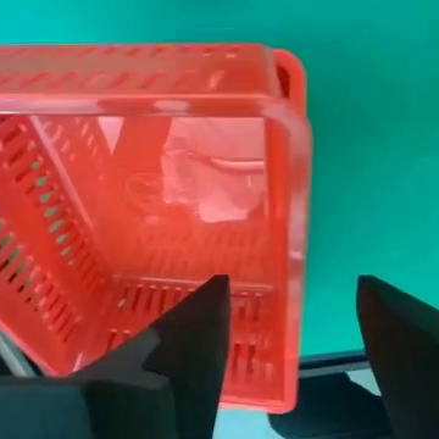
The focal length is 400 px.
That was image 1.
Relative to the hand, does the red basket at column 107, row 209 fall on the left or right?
left
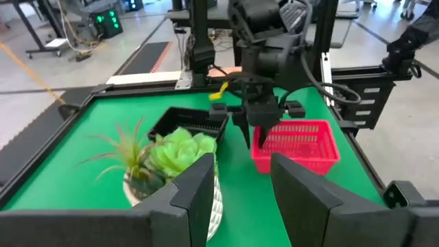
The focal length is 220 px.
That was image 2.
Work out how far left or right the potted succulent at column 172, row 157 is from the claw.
7 cm left
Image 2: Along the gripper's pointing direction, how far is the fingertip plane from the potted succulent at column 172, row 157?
16 cm
